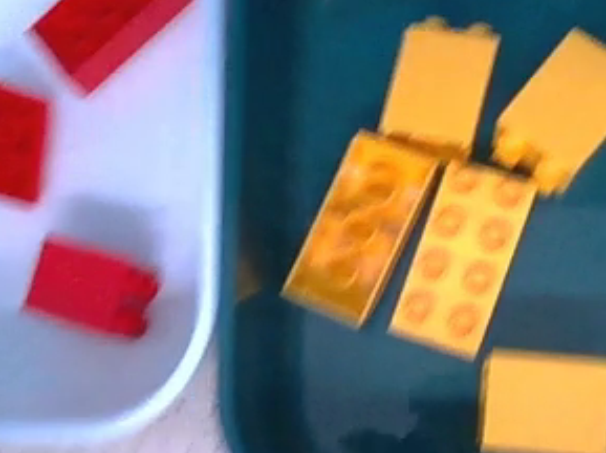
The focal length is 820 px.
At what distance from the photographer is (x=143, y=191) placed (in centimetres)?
34.7

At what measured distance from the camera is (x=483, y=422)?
27.9 centimetres

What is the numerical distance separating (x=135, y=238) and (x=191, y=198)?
0.029 meters

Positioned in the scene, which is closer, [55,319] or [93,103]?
[55,319]

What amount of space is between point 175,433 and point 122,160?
0.118 meters

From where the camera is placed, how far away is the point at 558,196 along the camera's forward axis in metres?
0.319

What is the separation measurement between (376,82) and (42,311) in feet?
0.522

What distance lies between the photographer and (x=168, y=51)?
35.9 cm

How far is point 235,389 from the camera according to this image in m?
0.262

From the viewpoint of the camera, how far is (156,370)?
0.331 meters

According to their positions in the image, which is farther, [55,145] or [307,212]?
[55,145]

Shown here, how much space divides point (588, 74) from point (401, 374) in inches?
4.78

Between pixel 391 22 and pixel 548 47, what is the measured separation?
6.0 cm

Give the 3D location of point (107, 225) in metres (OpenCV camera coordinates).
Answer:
(-0.083, -0.001, 0.347)

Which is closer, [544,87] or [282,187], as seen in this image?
[544,87]

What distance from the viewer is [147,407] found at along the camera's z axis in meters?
0.263

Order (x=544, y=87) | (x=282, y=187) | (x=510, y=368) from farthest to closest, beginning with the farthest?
(x=282, y=187), (x=544, y=87), (x=510, y=368)

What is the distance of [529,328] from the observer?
311 millimetres

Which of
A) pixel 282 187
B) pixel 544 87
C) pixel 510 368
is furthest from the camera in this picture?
pixel 282 187

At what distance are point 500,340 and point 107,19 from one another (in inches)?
7.92

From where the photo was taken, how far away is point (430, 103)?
303mm

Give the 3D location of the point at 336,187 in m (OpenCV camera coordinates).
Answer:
(0.012, -0.014, 0.313)

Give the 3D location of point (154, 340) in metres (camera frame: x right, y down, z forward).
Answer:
(-0.062, 0.047, 0.333)
